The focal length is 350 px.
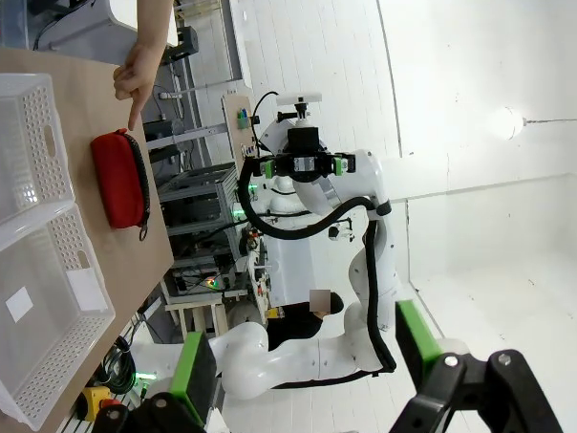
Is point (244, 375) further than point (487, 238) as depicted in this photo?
No

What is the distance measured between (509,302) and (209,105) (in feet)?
14.212

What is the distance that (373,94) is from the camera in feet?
12.739

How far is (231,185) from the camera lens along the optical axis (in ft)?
8.415

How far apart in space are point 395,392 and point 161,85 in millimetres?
3745

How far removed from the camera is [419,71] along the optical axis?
3.704 meters

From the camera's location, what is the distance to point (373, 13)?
11.613 ft

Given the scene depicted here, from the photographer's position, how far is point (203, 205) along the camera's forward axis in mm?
2567

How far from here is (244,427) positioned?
9.246 feet

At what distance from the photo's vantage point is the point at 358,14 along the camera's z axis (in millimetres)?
3565

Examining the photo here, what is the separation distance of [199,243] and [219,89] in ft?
6.814

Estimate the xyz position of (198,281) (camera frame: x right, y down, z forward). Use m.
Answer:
(-0.742, 0.531, 2.752)

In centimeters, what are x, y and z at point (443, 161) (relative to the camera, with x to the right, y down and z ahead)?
(194.2, -70.1, 402.1)

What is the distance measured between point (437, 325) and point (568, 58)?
4033 mm

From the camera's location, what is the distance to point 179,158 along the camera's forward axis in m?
3.192

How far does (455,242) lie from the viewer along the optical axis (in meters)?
4.327

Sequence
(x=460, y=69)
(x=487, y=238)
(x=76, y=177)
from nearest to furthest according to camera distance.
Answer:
(x=76, y=177), (x=460, y=69), (x=487, y=238)

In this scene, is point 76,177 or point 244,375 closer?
point 76,177

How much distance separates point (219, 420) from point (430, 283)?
13.105 ft

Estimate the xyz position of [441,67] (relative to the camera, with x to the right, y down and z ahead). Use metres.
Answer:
(1.840, -1.805, 3.642)

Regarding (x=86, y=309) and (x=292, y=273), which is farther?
(x=292, y=273)

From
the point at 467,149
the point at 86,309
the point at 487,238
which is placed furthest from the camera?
the point at 487,238

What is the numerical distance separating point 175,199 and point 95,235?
1999 mm
